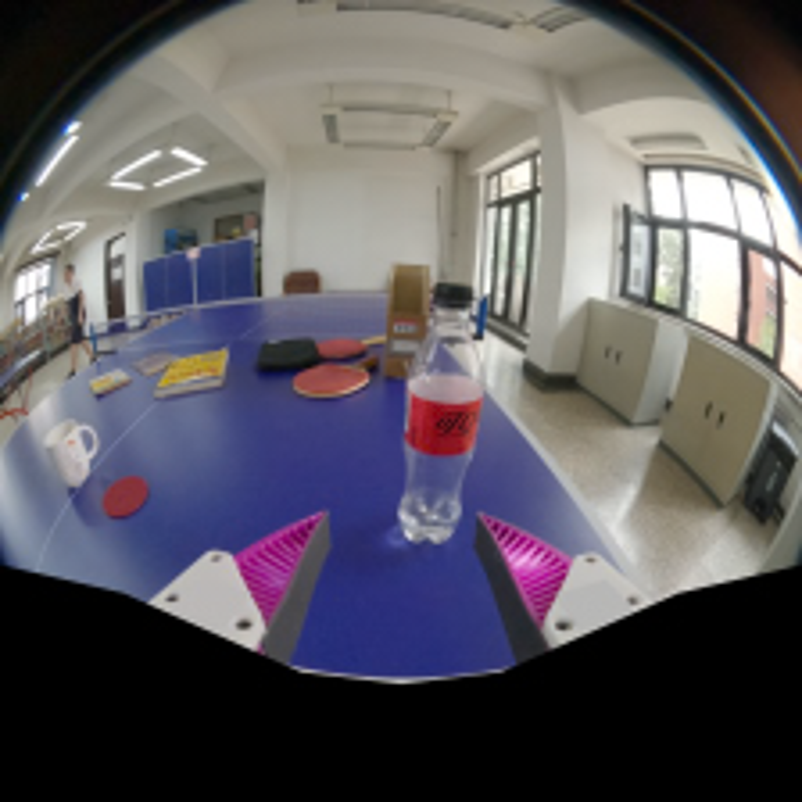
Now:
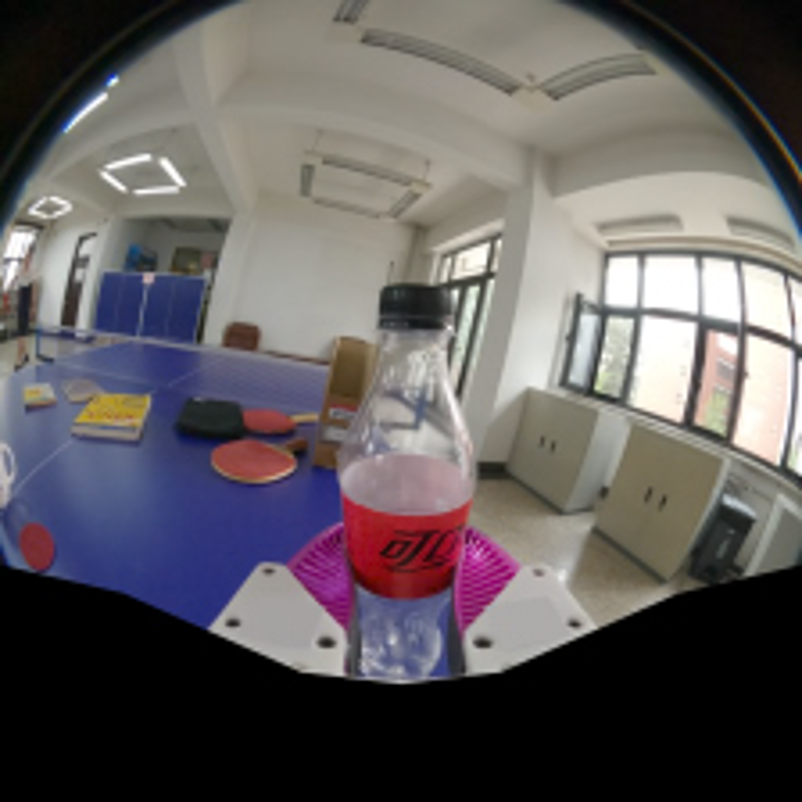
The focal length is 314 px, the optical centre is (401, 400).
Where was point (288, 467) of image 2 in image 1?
[363, 379]
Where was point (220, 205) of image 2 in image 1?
[249, 171]
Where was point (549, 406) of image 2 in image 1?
[611, 316]
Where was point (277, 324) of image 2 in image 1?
[336, 263]
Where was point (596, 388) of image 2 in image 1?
[655, 298]
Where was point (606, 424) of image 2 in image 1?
[666, 335]
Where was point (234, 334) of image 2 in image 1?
[293, 282]
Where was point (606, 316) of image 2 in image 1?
[656, 227]
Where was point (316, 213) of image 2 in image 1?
[350, 155]
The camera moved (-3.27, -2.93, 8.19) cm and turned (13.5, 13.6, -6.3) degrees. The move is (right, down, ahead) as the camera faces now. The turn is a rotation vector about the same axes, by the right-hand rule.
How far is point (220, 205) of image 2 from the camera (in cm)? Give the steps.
Same point in image 1: (249, 171)
Lens distortion: too large to triangulate
Depth ~ 460.1 cm
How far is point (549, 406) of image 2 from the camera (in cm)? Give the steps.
Same point in image 1: (611, 316)
Lens distortion: too large to triangulate
Depth ~ 265.4 cm
